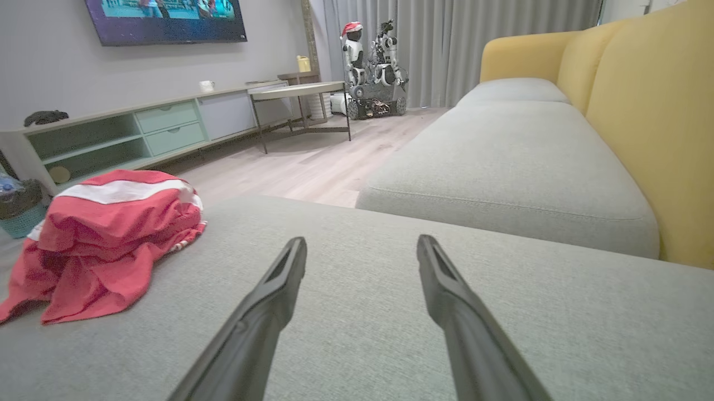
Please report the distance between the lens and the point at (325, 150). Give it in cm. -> The point at (325, 150) sits about 220 cm away.
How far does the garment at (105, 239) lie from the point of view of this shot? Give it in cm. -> Maybe 32 cm.
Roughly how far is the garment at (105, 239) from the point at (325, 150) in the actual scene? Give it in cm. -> Approximately 198 cm.
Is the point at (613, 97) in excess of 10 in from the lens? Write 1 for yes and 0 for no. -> 1
